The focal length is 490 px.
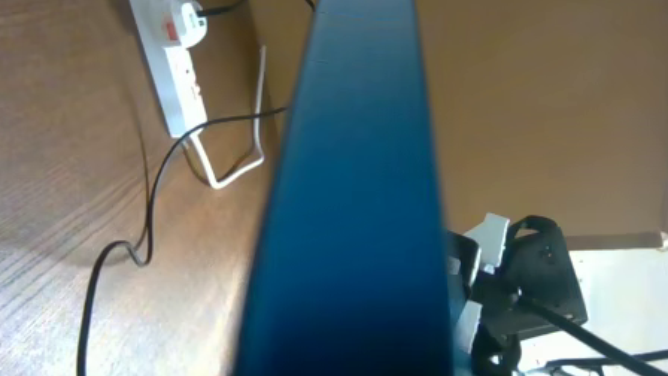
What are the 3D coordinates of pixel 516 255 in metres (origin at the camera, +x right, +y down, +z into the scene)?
(0.109, 0.040, 0.279)

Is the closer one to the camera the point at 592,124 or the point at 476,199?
the point at 592,124

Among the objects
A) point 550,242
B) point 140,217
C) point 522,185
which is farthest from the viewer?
point 522,185

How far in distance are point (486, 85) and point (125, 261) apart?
67.2 centimetres

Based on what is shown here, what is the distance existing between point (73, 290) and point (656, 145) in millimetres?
956

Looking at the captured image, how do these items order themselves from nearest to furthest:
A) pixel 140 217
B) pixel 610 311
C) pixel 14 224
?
pixel 14 224 < pixel 140 217 < pixel 610 311

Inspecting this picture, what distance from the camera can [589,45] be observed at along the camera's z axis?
0.810 meters

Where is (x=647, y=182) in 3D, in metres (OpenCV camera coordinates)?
(0.621, -0.010, 0.902)

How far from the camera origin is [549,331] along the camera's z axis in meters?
0.270

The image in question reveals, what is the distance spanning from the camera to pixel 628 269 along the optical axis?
2.745 metres

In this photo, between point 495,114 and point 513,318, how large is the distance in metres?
0.687

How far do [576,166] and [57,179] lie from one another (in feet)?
2.830

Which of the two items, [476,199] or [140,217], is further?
[476,199]

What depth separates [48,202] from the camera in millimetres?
387

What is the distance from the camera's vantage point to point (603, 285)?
9.214ft

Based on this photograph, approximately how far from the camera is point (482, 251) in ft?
0.646

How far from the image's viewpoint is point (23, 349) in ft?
1.157

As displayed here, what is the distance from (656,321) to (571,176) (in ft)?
8.712

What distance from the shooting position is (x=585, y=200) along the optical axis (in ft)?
3.083

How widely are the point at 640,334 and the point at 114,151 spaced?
3.433 metres

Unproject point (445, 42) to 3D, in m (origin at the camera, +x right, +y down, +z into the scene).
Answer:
(0.199, -0.260, 0.850)

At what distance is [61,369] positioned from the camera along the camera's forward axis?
1.257 feet

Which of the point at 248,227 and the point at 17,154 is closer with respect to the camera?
the point at 17,154
